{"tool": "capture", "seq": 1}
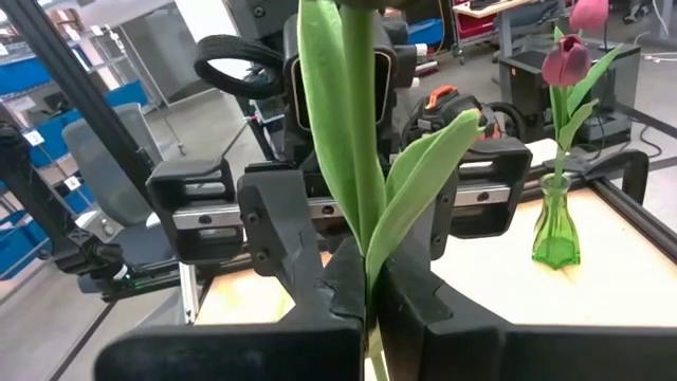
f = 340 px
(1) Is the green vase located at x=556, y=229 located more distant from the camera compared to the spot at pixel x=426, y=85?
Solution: no
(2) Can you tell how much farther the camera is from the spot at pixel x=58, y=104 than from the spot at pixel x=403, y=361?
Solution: 3.10 m
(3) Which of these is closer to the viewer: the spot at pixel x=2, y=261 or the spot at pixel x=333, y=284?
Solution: the spot at pixel x=333, y=284
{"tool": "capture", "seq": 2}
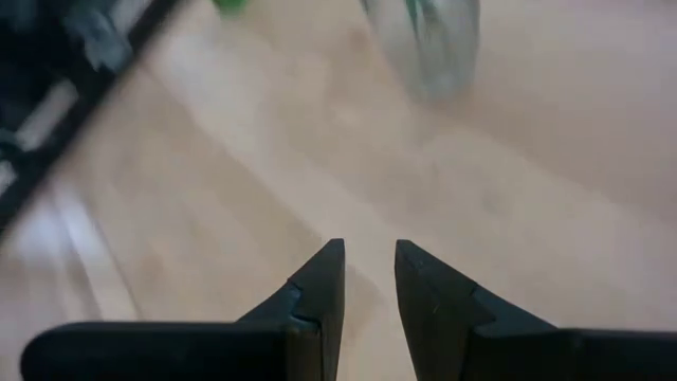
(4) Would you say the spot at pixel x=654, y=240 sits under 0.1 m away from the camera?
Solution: no
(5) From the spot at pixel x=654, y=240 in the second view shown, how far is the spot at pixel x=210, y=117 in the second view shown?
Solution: 0.43 m
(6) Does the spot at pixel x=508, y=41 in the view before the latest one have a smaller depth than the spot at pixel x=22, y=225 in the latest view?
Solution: no
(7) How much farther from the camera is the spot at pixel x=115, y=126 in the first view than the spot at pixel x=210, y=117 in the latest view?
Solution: 0.12 m
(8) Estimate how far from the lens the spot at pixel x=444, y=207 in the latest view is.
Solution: 0.25 m
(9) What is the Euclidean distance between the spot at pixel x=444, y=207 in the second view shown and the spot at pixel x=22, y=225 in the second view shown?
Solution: 0.67 m
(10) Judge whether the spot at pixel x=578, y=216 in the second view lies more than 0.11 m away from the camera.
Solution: yes
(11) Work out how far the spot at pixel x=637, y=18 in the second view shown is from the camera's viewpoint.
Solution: 0.24 m
